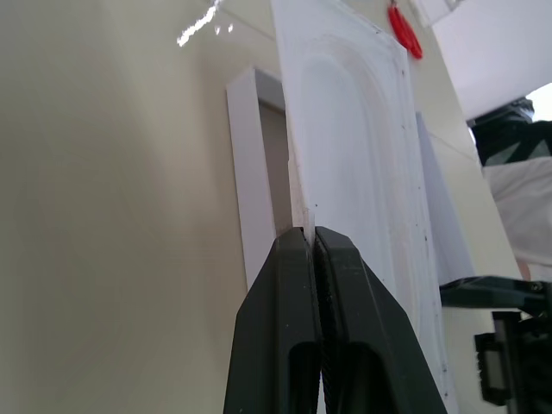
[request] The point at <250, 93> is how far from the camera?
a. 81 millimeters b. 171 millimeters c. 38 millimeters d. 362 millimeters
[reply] b
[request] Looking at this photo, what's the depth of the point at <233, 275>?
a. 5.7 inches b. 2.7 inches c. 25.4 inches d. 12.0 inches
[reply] a
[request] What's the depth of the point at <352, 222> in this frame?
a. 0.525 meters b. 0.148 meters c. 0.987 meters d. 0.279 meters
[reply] b
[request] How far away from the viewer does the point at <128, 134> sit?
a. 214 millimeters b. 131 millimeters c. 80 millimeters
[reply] b
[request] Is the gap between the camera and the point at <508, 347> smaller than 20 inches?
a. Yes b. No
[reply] a
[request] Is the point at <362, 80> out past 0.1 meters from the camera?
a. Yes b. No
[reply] a
